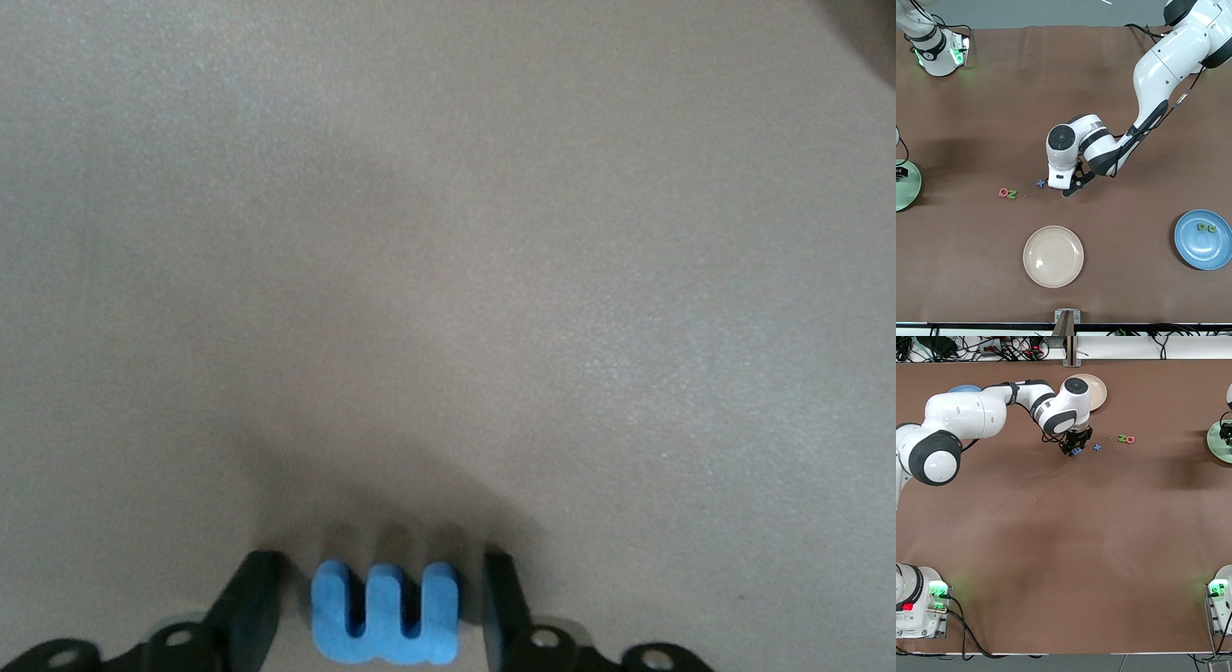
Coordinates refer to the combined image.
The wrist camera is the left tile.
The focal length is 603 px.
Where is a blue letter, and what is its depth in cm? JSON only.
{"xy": [383, 615], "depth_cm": 14.6}
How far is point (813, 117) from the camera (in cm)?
13.5
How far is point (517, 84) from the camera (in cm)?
13.4
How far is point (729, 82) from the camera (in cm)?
13.4
